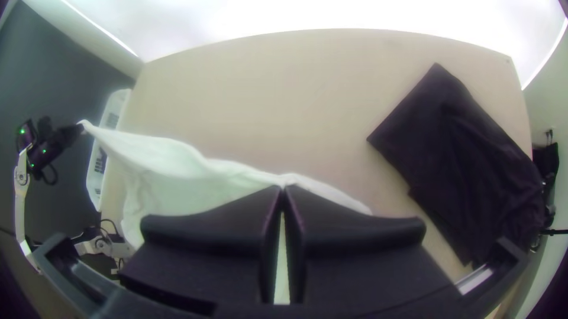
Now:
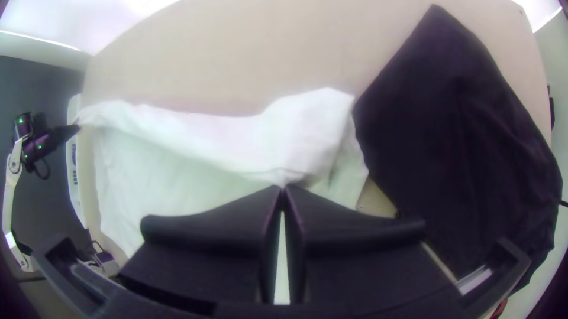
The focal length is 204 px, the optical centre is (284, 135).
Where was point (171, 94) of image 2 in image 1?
[248, 103]
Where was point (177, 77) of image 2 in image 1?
[255, 91]
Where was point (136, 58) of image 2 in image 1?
[211, 71]
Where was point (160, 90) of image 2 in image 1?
[236, 99]
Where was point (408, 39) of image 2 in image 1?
[417, 84]
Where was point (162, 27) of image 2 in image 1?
[240, 52]
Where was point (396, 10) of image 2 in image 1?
[412, 67]
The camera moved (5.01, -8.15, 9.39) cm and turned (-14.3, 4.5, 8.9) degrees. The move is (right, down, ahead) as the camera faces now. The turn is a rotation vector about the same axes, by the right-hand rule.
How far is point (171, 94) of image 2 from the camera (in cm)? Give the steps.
In image 1: (248, 103)
Lens distortion: too large to triangulate
Estimated depth: about 26.2 cm
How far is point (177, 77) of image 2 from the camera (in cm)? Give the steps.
In image 1: (255, 91)
Lens distortion: too large to triangulate
Estimated depth: about 26.0 cm
